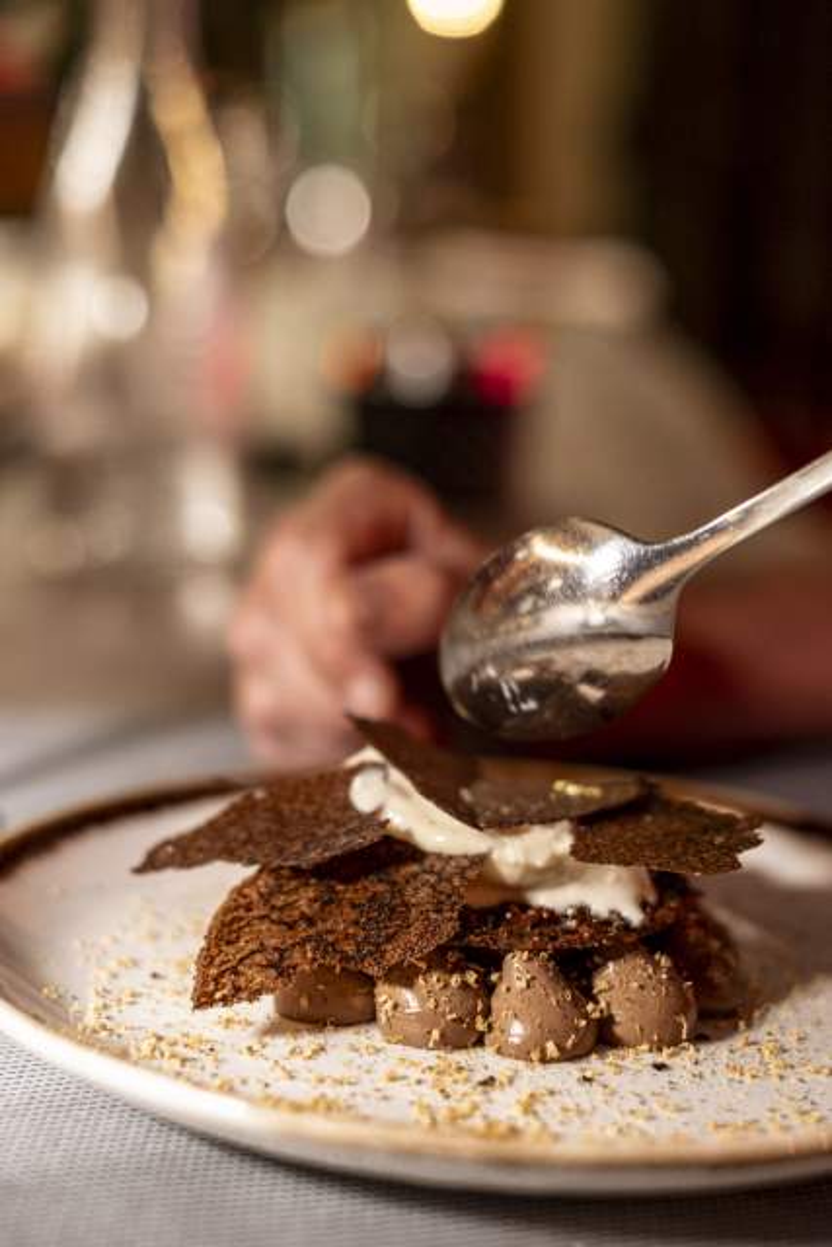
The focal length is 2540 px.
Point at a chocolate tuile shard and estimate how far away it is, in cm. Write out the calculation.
Pixel: (330, 922)
Edge pixels: (197, 961), (478, 869)
Apparent span = √((478 − 197)² + (961 − 869)²) = 296 px
Real span ≈ 5.3 cm
Distance from the camera = focal length × real span / apparent span = 2540 × 5.3 / 296 = 45.5 cm
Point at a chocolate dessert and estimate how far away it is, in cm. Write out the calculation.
Pixel: (470, 903)
Edge pixels: (137, 868), (727, 938)
Apparent span = √((727 − 137)² + (938 − 868)²) = 594 px
Real span ≈ 11.0 cm
Distance from the camera = focal length × real span / apparent span = 2540 × 11.0 / 594 = 47.0 cm
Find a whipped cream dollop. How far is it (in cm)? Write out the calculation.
Pixel: (503, 852)
Edge pixels: (351, 786), (643, 914)
Apparent span = √((643 − 351)² + (914 − 786)²) = 319 px
Real span ≈ 6.0 cm
Distance from the camera = focal length × real span / apparent span = 2540 × 6.0 / 319 = 47.8 cm
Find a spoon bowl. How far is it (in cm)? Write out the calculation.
Pixel: (556, 634)
Edge pixels: (456, 708), (649, 562)
Apparent span = √((649 − 456)² + (708 − 562)²) = 242 px
Real span ≈ 4.9 cm
Distance from the camera = focal length × real span / apparent span = 2540 × 4.9 / 242 = 51.4 cm
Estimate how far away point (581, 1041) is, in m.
0.449
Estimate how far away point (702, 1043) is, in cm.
45.7
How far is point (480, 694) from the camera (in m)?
0.532
